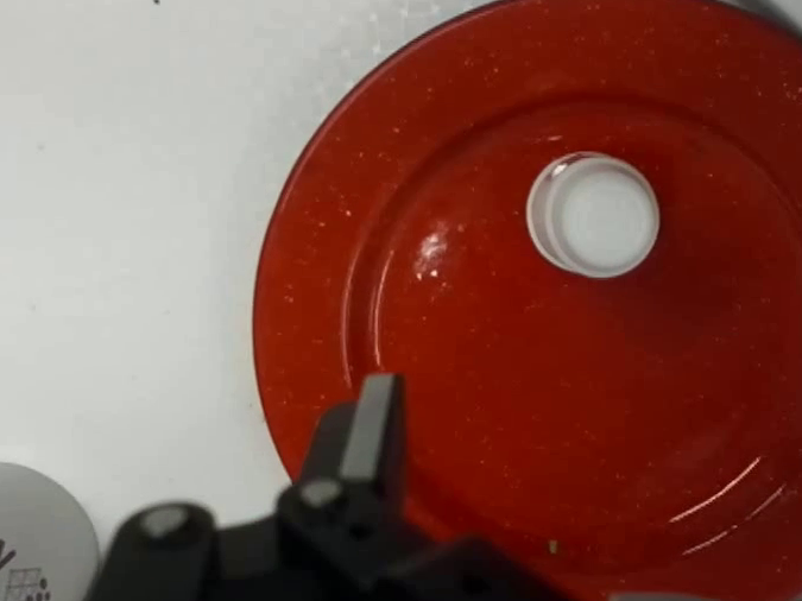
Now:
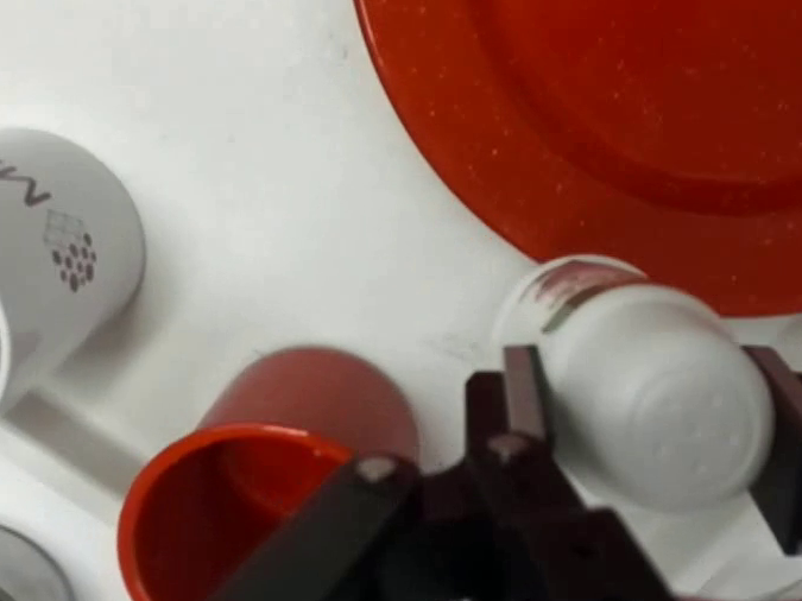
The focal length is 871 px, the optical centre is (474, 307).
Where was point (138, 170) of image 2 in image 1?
[96, 497]
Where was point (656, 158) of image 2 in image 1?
[515, 512]
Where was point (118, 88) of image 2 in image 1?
[82, 436]
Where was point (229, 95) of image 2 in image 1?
[170, 445]
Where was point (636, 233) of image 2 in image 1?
hidden
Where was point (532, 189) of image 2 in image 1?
hidden
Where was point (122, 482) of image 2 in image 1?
out of view
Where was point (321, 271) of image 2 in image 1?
hidden
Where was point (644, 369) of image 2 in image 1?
out of view
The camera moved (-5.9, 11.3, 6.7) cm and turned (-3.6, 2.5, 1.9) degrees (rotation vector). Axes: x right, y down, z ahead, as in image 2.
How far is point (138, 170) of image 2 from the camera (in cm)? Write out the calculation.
In image 1: (96, 497)
Lens distortion: small
Without the rotation = (96, 497) rotated by (3.6, -2.5, -1.9) degrees = (61, 457)
Disparity in y = 457 - 170 = 287 px
Pixels from centre = 457 - 307 = 150 px
Depth = (focal length × move down - pixels from centre × move ahead) / disparity = (871 × 11.3 - 150 × 6.7) / 287 = (9842.3 - 1005) / 287 = 8837.3 / 287 = 30.8 cm
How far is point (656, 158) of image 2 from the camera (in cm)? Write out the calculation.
In image 1: (515, 512)
Lens distortion: small
Without the rotation = (515, 512) rotated by (3.6, -2.5, -1.9) degrees = (482, 454)
Disparity in y = 454 - 158 = 296 px
Pixels from centre = 454 - 307 = 147 px
Depth = (focal length × move down - pixels from centre × move ahead) / disparity = (871 × 11.3 - 147 × 6.7) / 296 = (9842.3 - 984.9) / 296 = 8857.4 / 296 = 29.9 cm
